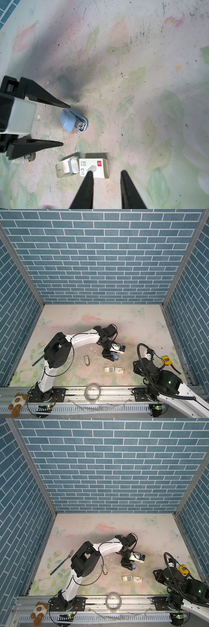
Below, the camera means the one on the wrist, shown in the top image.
Q1. Is the blue stapler near (73, 121) positioned less than 20 centimetres from the arm's fingertips? Write 1 for yes and 0 for no.
A1. 1

